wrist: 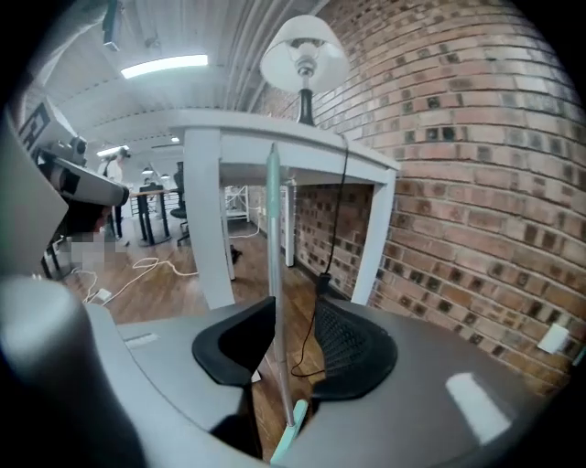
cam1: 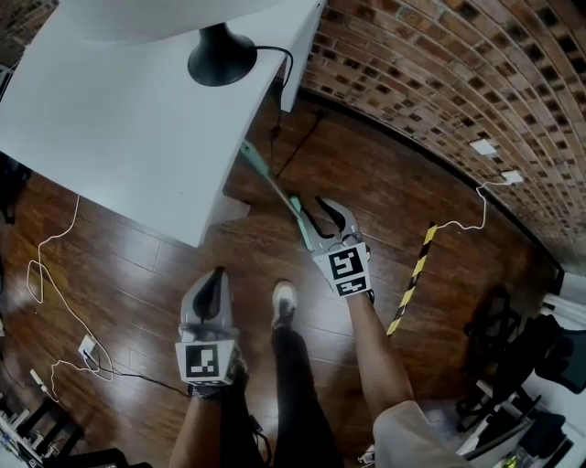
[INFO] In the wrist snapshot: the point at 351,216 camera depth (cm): 63.5
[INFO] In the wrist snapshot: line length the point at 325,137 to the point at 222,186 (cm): 76.2
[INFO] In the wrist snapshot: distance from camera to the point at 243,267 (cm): 115.2
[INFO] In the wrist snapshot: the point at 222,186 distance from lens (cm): 78.5
